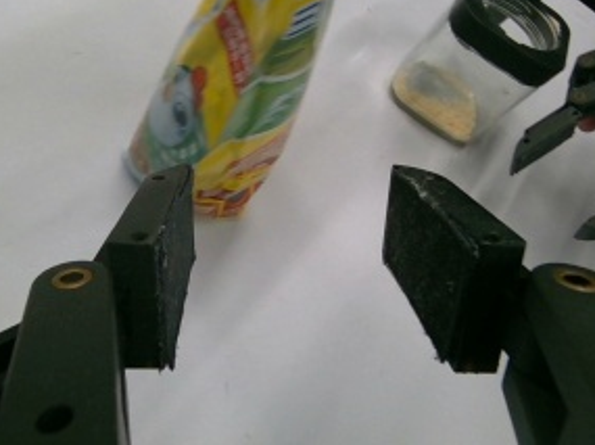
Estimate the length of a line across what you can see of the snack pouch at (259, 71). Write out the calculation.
Real size: about 4.9 cm
Edges: (184, 33), (303, 93)
Size in the image = sqrt((303 - 184)^2 + (93 - 33)^2) = 133 px
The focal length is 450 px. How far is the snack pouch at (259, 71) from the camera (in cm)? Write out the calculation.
Distance = focal length * real size / size in the image = 450 * 4.9 / 133 = 16.6 cm
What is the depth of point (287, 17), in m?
0.143
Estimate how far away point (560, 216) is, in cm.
33.4
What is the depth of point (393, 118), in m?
0.321
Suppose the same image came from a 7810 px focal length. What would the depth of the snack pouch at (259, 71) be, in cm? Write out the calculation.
Distance = focal length * real size / size in the image = 7810 * 4.9 / 133 = 287.7 cm
